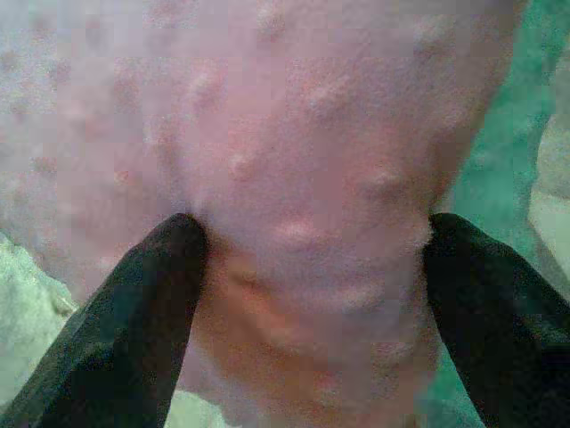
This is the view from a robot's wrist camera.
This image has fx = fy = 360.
What's the distance from my viewpoint to the pillow at (x=304, y=134) in millimetres? Answer: 72 mm
How far away does pixel (x=145, y=52) sit from the point where this was shot in millimetres? Answer: 86 mm
distance camera pixel (x=170, y=250)
Measure in millimetres. Answer: 77 mm
Which one is closer to the lens, pixel (x=47, y=135) or pixel (x=451, y=113), in this image? Answer: pixel (x=451, y=113)
Check whether the distance from the camera to pixel (x=400, y=350) is below 200 mm. (yes/no) Answer: yes
What's the z-distance of pixel (x=101, y=197) from the camera in millimetres? Answer: 102 mm
What's the 3D distance the pillow at (x=304, y=134) to pixel (x=145, y=52) in millimetres? Answer: 47 mm
